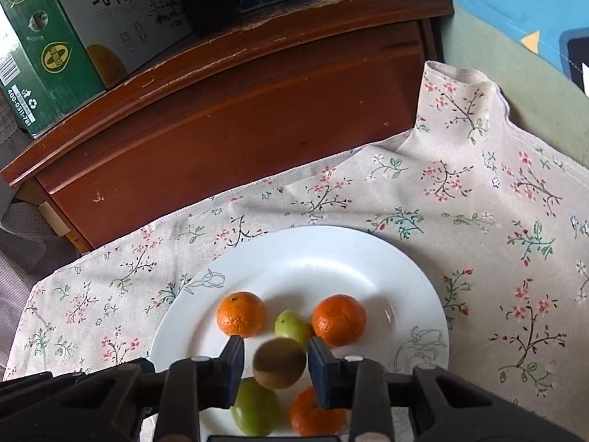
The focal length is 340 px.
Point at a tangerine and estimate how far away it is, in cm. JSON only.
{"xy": [338, 317], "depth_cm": 19.3}
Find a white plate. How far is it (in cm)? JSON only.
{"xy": [293, 268], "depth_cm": 26.0}
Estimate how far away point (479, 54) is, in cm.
19.5
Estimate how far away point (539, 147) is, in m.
0.146
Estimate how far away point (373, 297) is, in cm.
21.9
